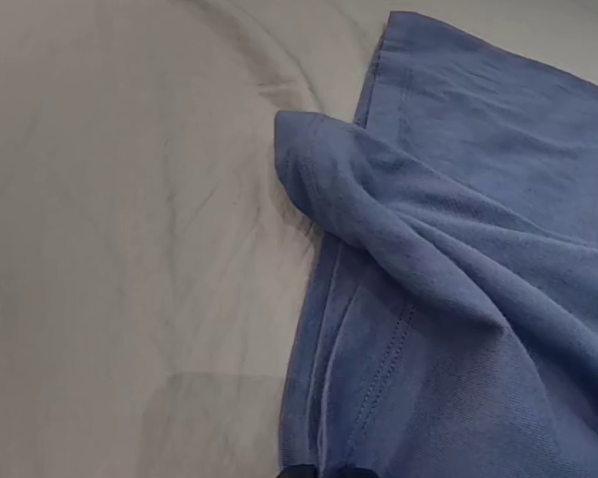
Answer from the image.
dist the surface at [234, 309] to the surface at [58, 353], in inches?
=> They're about 2.3 inches apart.
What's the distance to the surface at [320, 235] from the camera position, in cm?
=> 15.5 centimetres or so.
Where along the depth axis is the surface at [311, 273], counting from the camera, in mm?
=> I'd estimate 145 millimetres.
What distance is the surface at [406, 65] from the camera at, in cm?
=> Somewhere near 25.2 centimetres.
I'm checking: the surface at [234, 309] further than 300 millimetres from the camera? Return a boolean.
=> false
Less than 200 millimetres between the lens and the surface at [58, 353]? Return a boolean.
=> true
